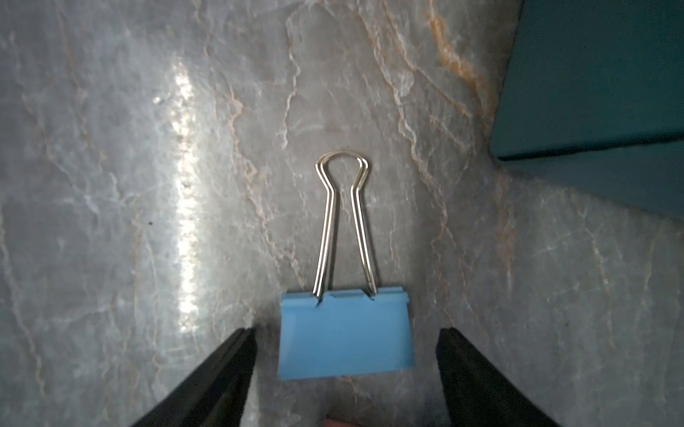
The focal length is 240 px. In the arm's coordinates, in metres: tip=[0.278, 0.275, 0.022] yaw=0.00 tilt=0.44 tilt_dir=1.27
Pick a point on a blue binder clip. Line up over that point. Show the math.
Blue binder clip: at (345, 331)
Going straight down, the gripper lands at: (345, 344)
Error right in the image: about 0.000 m
Error up in the image: about 0.005 m
Image right, in the arm's axes = (cos(yaw), sin(yaw)) = (cos(0.00), sin(0.00)) = (1.000, 0.000)
Image up, in the arm's axes = (-sin(yaw), cos(yaw)) = (0.000, 1.000)
Move = error right * image right + error up * image up = 0.000 * (1.000, 0.000) + 0.005 * (0.000, 1.000) = (0.000, 0.005) m
Target = tip + move = (0.278, 0.275) + (0.000, 0.005) = (0.278, 0.280) m
Length of the move = sqrt(0.000^2 + 0.005^2) = 0.005 m
Lined up to begin with (within 0.02 m)? 0.005 < 0.02, so yes
